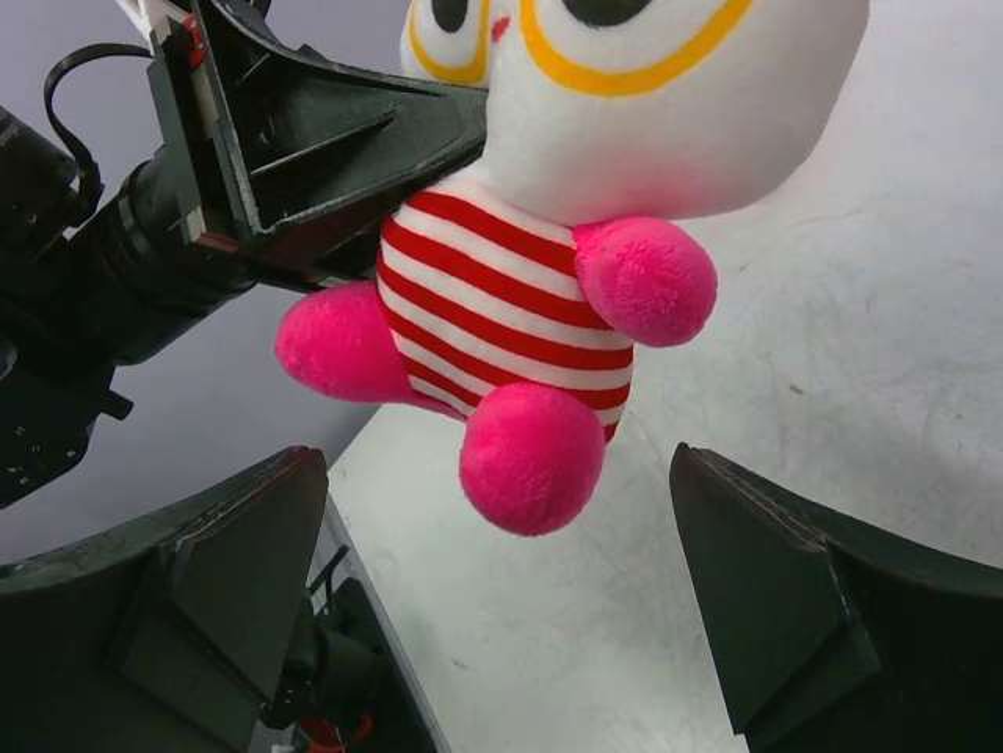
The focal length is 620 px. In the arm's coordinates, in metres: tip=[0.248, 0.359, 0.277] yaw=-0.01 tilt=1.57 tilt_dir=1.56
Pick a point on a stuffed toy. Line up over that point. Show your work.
Stuffed toy: at (643, 113)
Going straight down, the gripper lands at: (487, 453)
Error right in the picture ≈ 0.066 m
Error up in the picture ≈ 0.042 m
Picture right, in the arm's axes = (cos(yaw), sin(yaw)) = (cos(-0.01), sin(-0.01)) = (1.000, -0.010)
Picture up, in the arm's axes = (-sin(yaw), cos(yaw)) = (0.010, 1.000)
Move = error right × picture right + error up × picture up = 0.066 × (1.000, -0.010) + 0.042 × (0.010, 1.000) = (0.066, 0.041) m
Target = tip + move = (0.248, 0.359) + (0.066, 0.041) = (0.314, 0.400) m
Distance to move = √(0.066² + 0.041²) = 0.078 m
Lined up already (within 0.02 m)? 0.078 ≥ 0.02, so no
